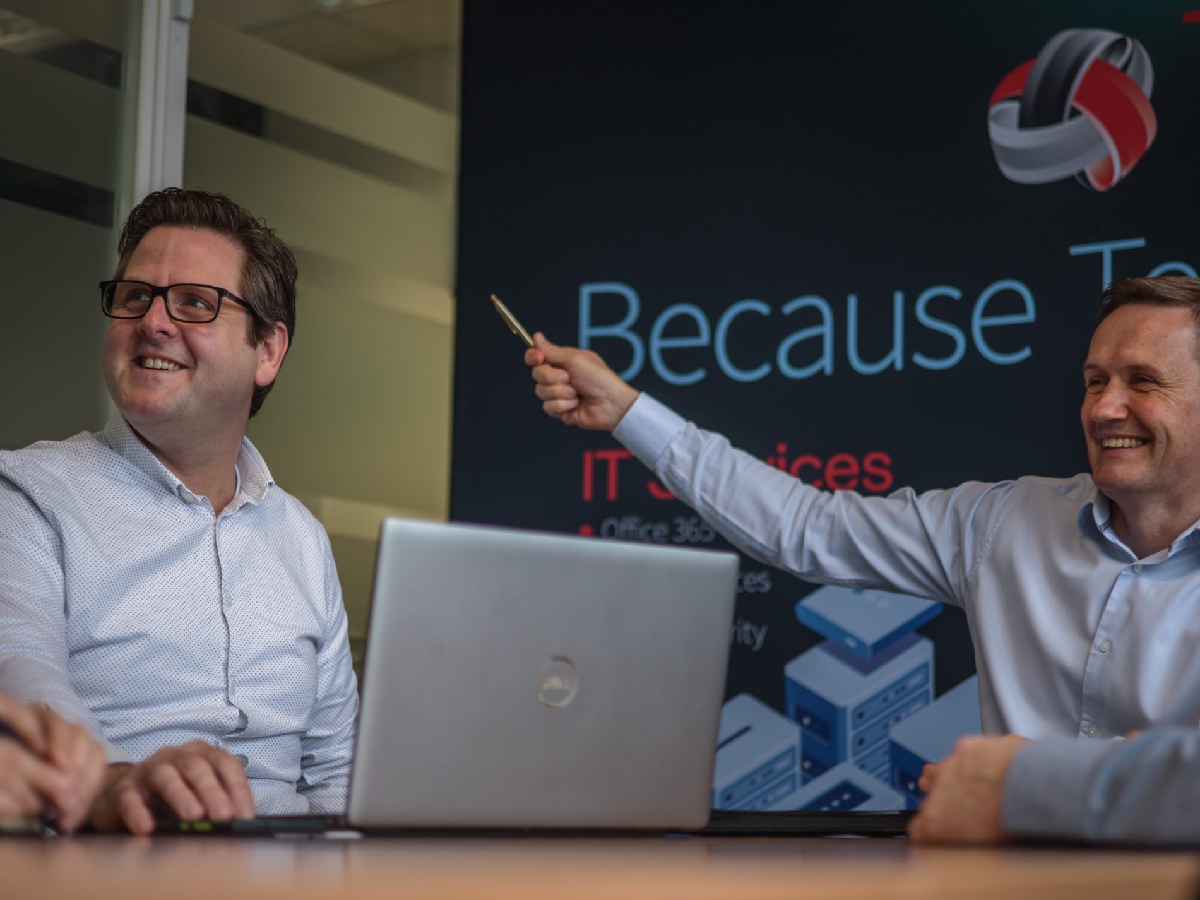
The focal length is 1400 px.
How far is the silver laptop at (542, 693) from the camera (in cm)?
125.4
